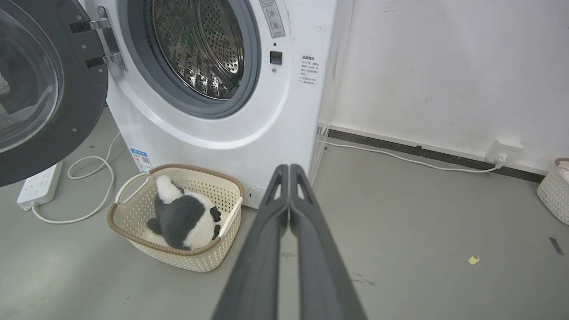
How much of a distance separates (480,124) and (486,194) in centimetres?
26.9

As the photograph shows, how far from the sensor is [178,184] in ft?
2.22

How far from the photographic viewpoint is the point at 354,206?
2.456 ft

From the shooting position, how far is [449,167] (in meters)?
0.91

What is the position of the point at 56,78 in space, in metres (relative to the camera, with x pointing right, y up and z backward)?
(-0.468, 0.167, -0.430)

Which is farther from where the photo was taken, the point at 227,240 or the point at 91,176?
the point at 91,176

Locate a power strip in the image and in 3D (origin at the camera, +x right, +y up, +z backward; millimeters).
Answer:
[39,184], at (-858, -94, -730)

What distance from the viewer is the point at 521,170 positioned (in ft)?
2.81

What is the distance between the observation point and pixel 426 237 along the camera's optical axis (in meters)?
0.66

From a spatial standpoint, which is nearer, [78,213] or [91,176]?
[78,213]

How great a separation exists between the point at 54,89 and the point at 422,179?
1.15 metres

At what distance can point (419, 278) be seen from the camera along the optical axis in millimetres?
568

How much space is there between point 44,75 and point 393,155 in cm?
112.6

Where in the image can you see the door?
[39,89]

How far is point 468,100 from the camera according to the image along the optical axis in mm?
776

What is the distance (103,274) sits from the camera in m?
0.54

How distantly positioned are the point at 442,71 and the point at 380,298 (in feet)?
2.51

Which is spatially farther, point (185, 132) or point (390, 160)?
point (390, 160)

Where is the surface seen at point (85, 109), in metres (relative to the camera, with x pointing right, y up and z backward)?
(-0.464, 0.116, -0.498)
